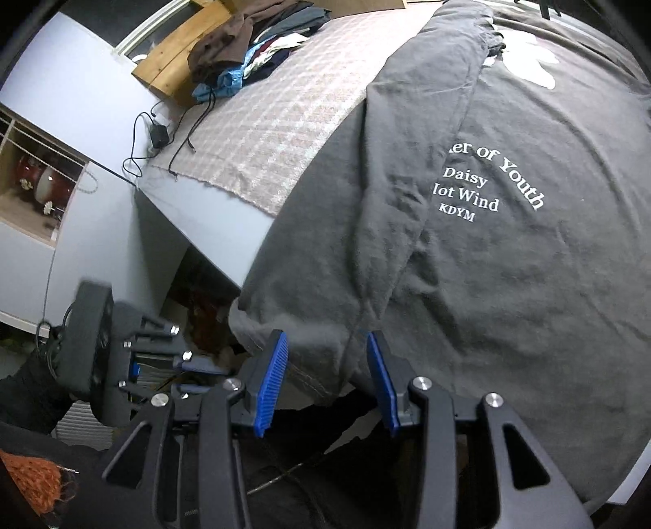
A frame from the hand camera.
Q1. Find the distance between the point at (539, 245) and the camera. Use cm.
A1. 10.4

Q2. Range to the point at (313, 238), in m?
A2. 0.177

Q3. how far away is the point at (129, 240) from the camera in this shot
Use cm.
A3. 68.2

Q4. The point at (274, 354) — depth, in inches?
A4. 3.9

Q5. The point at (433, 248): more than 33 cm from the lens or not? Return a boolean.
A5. False

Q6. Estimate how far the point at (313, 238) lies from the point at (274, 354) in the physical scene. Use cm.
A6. 9.8

